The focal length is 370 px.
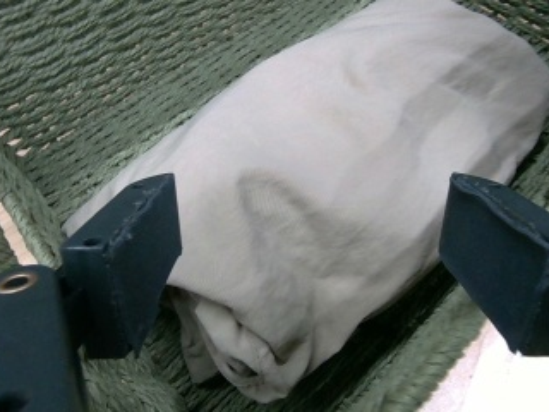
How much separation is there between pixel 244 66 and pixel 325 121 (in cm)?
14.6

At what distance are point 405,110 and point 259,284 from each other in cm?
12.5

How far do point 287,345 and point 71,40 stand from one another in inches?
8.56

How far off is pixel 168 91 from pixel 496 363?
0.284 metres

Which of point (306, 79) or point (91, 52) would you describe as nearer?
point (306, 79)

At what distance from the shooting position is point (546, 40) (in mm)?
301

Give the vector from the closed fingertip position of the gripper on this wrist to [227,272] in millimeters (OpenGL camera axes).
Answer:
(-32, -24, -39)

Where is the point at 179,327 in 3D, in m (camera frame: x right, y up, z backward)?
(-0.052, -0.067, -0.207)

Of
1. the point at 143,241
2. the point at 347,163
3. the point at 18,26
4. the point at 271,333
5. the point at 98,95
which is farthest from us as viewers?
the point at 98,95

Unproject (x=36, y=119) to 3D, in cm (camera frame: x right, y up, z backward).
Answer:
(-15.4, 5.6, -24.6)

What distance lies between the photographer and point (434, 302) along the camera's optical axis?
0.207 meters

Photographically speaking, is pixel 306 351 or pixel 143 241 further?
pixel 306 351

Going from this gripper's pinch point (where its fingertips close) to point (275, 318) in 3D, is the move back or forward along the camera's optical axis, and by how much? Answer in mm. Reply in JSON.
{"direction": "forward", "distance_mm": 41}

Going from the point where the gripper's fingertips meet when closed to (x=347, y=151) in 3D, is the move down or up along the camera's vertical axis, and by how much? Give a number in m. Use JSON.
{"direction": "up", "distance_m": 0.029}

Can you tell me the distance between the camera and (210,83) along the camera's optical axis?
30.0 cm

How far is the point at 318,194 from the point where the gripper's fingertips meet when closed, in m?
0.057

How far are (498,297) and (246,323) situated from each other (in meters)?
0.094

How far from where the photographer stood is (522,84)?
0.231 metres

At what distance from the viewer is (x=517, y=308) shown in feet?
0.255

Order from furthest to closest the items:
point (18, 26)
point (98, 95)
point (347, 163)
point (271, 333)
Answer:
point (98, 95) > point (18, 26) > point (347, 163) > point (271, 333)

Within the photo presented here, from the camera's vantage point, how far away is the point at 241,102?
0.200 metres

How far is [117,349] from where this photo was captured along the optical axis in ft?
0.252

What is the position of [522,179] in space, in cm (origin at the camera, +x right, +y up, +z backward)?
(16.6, 1.8, -24.2)

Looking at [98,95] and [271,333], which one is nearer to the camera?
[271,333]

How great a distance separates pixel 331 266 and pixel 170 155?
0.301 ft

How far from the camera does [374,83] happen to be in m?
0.206

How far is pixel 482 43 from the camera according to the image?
0.229 meters
